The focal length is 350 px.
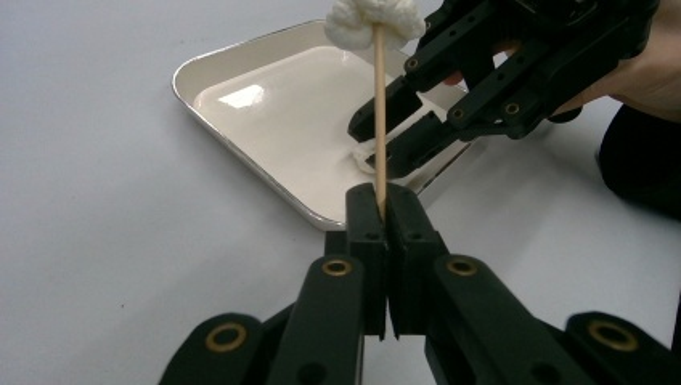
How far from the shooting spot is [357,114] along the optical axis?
0.628 ft

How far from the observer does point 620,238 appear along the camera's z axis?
19.6 centimetres

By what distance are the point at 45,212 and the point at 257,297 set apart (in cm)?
10.0

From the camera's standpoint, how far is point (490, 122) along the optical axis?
0.505 ft

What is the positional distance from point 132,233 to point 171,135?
63 mm

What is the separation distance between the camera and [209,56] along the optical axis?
8.22 inches

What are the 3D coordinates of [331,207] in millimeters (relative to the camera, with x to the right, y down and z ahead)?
(-5, 7, 174)

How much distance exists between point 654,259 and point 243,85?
0.259 metres

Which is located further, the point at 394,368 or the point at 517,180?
the point at 517,180

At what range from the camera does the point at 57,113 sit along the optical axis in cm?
18.5

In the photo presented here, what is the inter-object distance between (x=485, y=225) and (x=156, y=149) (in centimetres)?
17.8

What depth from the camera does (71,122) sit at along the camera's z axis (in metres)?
0.183

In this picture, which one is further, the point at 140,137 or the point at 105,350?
the point at 140,137

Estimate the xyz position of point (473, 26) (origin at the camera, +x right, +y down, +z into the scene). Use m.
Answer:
(0.065, -0.082, 0.171)

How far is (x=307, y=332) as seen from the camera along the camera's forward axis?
2.14 inches

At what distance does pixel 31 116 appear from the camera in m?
0.181

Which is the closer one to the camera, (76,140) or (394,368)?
(394,368)

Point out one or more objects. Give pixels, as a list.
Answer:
- skewer (379,121)
